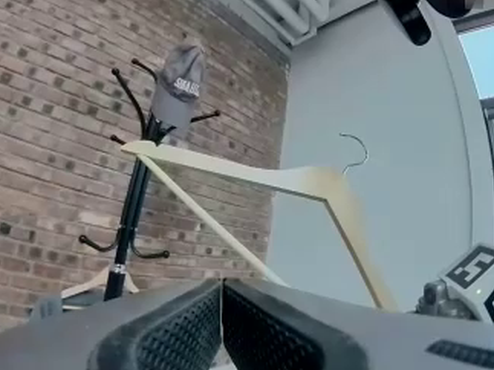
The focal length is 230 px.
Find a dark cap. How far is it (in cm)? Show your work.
Location: (179, 81)
Edge pixels: (158, 79), (198, 89)
Span in the image = √((198 - 158)² + (89 - 79)²) = 41 px
True span ≈ 11.6 cm
Depth = focal length · true span / span in the image = 230 · 11.6 / 41 = 65.1 cm
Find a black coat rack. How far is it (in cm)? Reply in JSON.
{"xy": [152, 130], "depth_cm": 71.8}
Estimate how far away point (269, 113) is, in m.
1.538
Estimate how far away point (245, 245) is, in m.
1.302
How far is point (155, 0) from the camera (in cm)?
108.5
